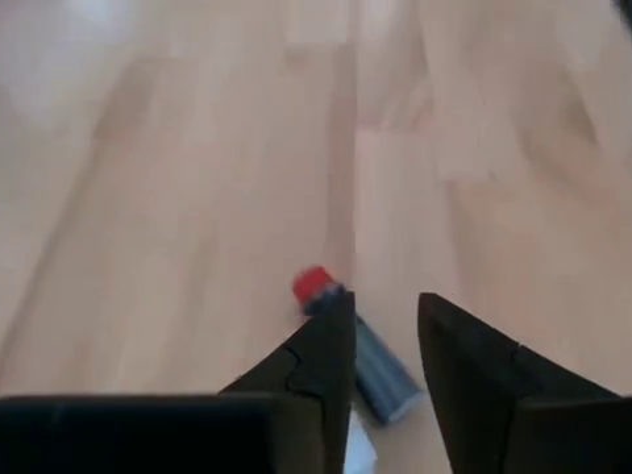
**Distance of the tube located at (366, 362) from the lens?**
around 15.7 centimetres

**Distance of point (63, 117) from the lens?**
around 25.2 centimetres

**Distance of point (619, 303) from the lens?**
around 18.3 centimetres

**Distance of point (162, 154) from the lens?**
around 23.5 centimetres

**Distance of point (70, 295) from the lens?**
around 19.0 centimetres

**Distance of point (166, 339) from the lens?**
around 17.9 centimetres

